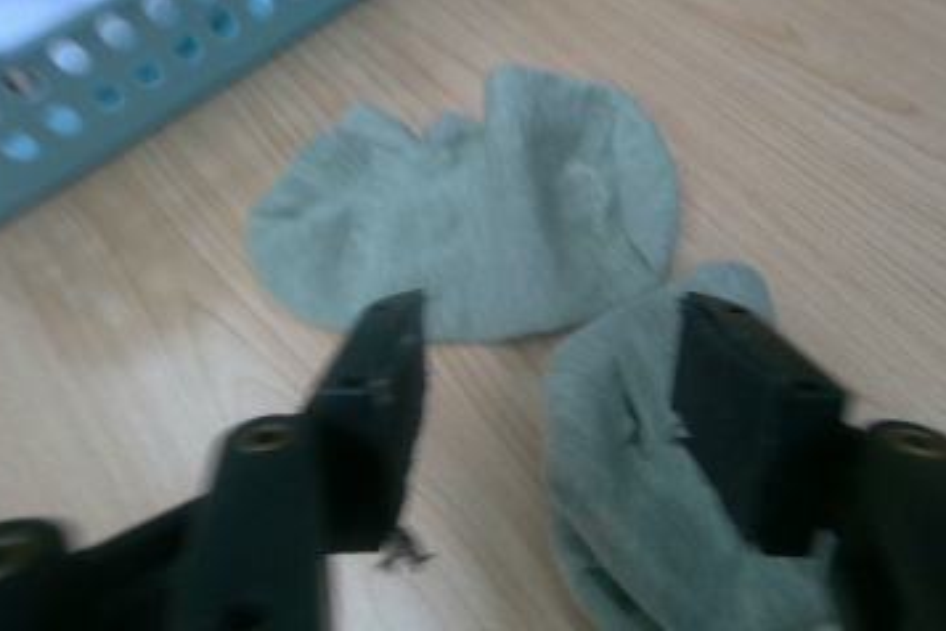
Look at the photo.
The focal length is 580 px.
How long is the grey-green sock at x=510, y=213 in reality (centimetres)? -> Looks like 12.7 cm.
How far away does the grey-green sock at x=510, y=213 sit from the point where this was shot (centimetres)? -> Looks like 15.9 cm.
